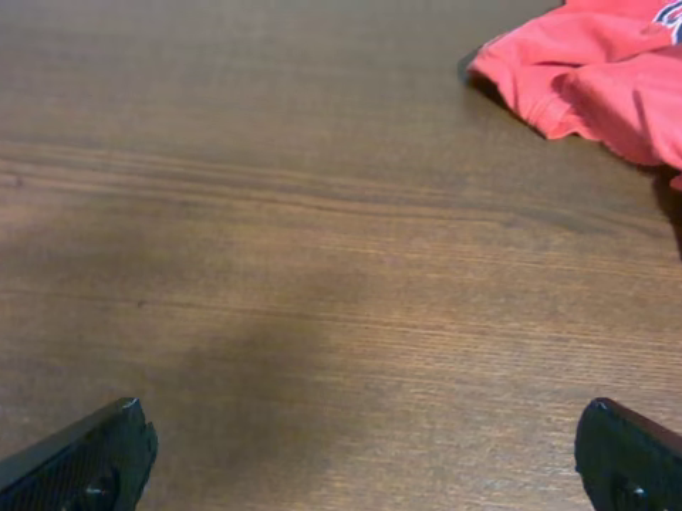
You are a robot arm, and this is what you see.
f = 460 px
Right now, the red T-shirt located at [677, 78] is 13.5 in from the gripper tips.
